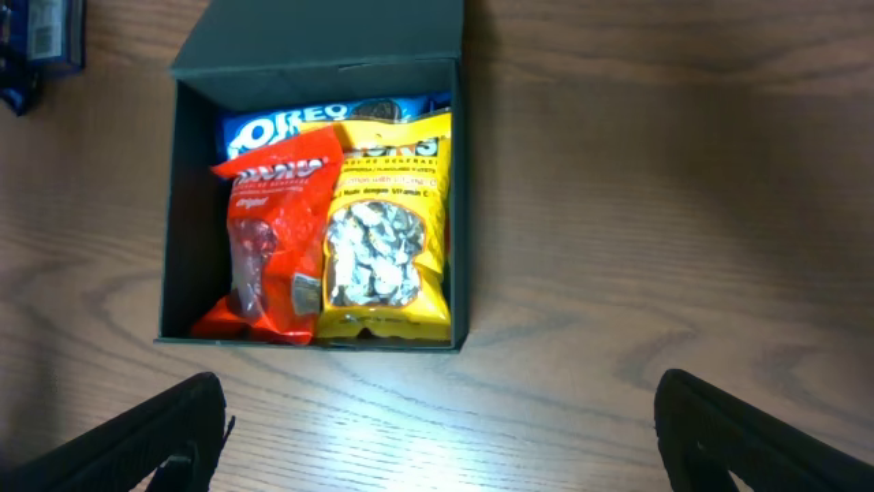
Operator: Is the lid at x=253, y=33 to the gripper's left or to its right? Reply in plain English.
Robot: Compared with the jaws, the lid at x=253, y=33 is off to the left.
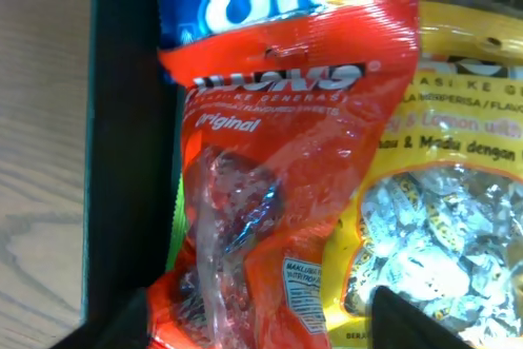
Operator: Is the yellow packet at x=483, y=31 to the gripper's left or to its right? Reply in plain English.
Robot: Compared with the jaws, the yellow packet at x=483, y=31 is off to the right.
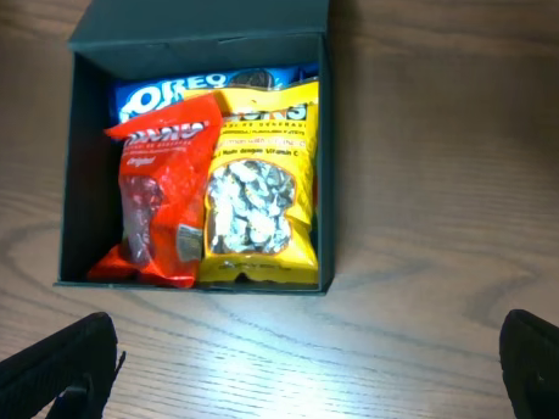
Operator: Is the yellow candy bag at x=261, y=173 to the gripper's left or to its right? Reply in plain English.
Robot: Compared with the jaws, the yellow candy bag at x=261, y=173 is off to the left.
